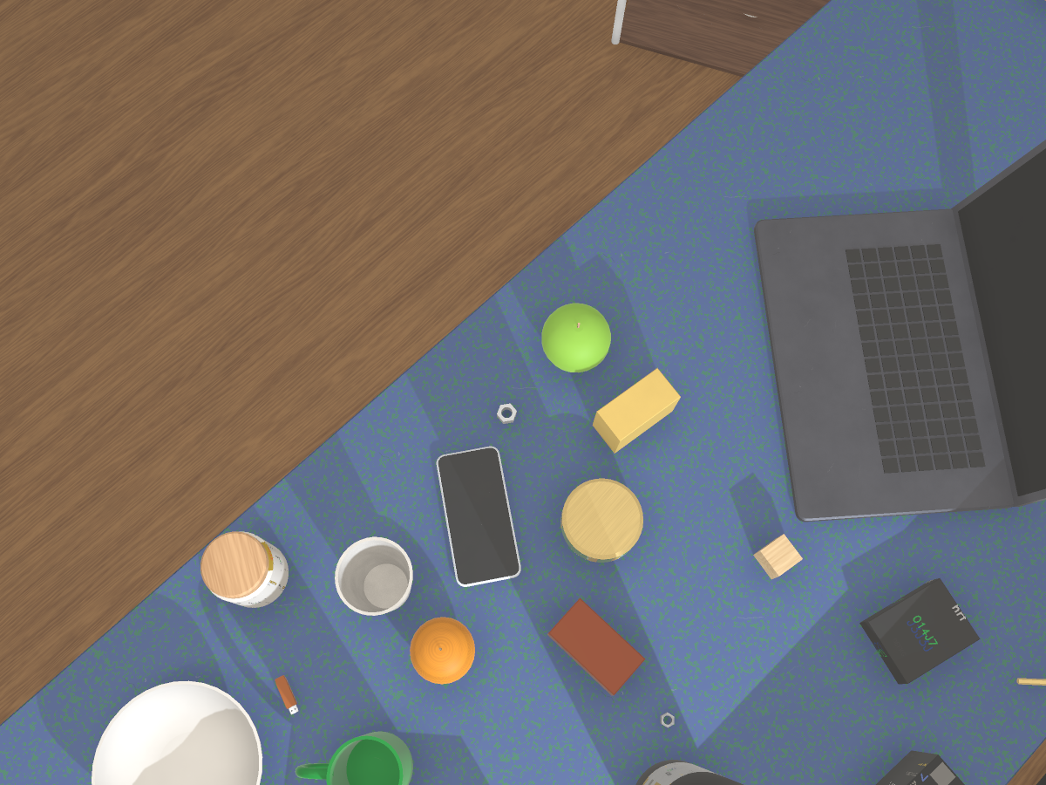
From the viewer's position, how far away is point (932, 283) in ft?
3.78

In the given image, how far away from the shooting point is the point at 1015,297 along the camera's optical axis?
42.40 inches

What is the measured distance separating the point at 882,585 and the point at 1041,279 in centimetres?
35.8

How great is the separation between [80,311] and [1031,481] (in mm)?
1662

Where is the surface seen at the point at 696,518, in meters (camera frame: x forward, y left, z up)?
(1.083, -0.187, -0.136)

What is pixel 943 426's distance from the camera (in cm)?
110.4

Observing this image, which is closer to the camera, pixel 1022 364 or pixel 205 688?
pixel 205 688

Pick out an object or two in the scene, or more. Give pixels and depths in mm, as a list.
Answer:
- phone (478, 516): 1072 mm
- plug (287, 694): 1019 mm

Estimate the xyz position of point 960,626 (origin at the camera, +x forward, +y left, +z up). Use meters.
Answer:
(1.027, -0.446, -0.239)

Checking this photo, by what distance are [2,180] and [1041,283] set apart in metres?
1.88

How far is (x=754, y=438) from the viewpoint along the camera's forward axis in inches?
43.67

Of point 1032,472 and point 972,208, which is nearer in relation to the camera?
point 1032,472

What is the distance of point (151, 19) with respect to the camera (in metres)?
2.13

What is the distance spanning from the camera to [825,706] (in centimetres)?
103.0

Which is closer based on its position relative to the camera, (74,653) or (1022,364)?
(1022,364)

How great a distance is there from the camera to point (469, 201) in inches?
79.40

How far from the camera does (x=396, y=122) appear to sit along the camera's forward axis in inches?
81.31

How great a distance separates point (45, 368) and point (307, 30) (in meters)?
0.87
